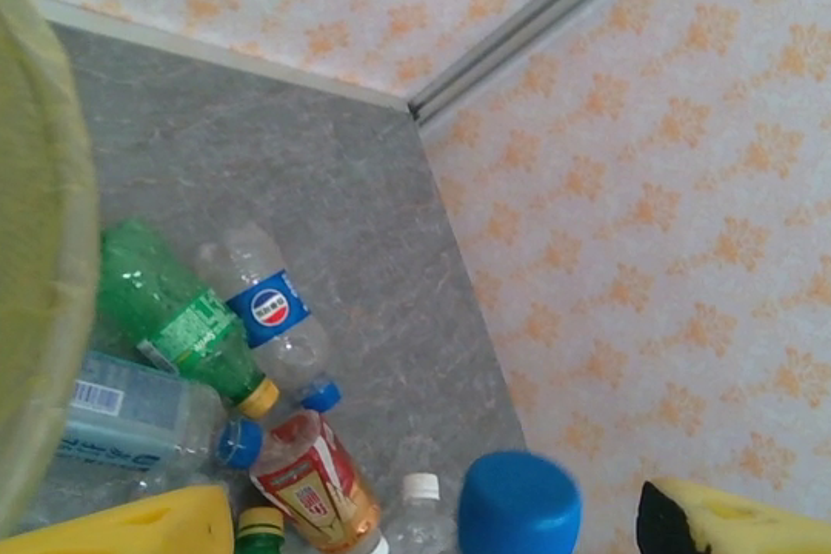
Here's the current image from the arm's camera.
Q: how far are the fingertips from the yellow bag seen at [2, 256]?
about 126 mm
